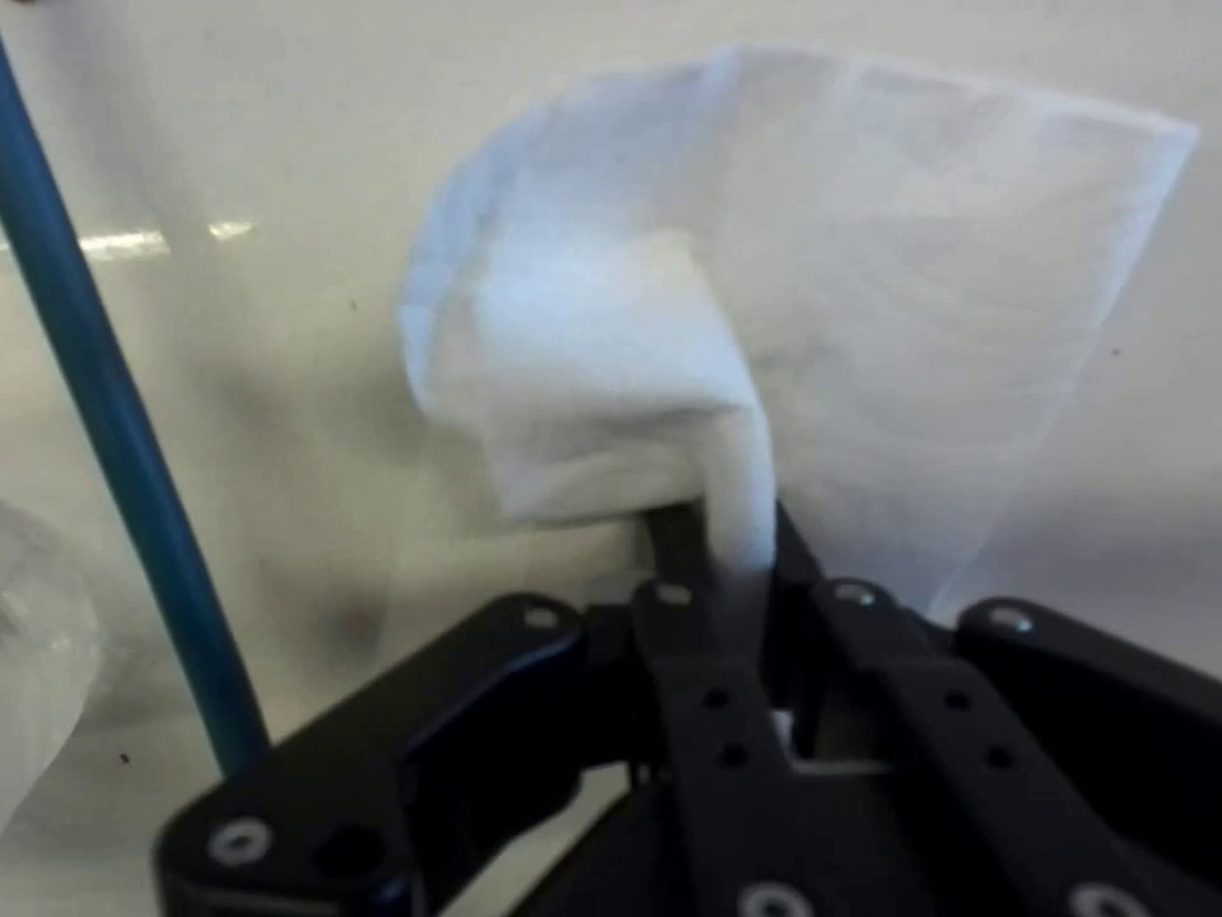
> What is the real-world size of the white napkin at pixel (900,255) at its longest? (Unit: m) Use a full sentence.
The actual length of the white napkin at pixel (900,255) is close to 0.115 m.
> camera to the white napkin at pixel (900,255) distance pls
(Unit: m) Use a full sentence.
The z-distance from the camera to the white napkin at pixel (900,255) is 0.153 m.
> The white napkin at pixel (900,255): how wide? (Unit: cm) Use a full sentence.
The real-world width of the white napkin at pixel (900,255) is close to 7.9 cm.
